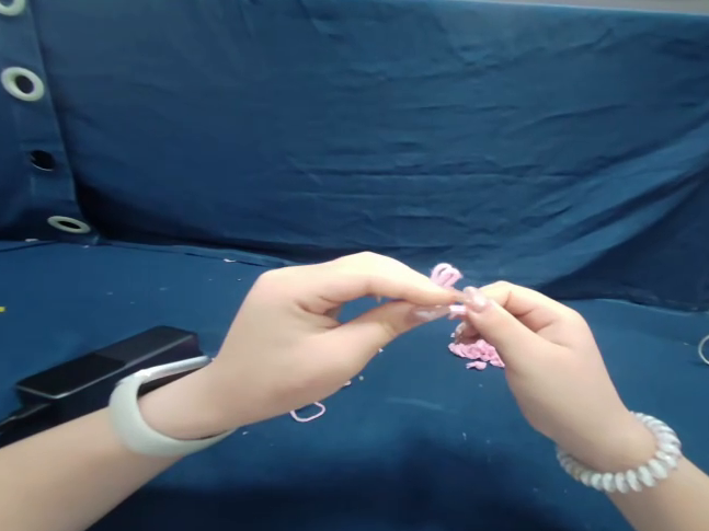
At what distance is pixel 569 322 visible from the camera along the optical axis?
6.26 inches

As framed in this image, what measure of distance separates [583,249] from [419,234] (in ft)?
1.094

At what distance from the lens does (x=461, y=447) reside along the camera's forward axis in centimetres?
31.3

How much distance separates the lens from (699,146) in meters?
0.468

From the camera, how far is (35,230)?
1012 millimetres

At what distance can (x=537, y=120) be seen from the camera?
53.8 centimetres

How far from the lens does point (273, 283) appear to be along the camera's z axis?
0.146 m

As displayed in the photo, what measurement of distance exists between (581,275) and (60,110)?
115.3 centimetres

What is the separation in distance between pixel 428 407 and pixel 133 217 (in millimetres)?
854

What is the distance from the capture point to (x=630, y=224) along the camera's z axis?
0.554 meters

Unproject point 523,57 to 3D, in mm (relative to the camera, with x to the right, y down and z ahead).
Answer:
(264, -441, 497)

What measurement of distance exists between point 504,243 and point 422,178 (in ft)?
0.789

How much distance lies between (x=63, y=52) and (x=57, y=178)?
1.035ft

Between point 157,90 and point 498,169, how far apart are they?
669 millimetres

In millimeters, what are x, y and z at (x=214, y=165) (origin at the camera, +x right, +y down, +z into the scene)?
(-268, -267, 775)

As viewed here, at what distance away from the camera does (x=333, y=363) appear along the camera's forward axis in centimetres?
14.2

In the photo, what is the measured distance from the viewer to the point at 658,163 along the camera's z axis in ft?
1.633

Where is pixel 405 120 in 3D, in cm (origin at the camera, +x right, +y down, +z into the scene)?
(9.2, -34.4, 60.9)
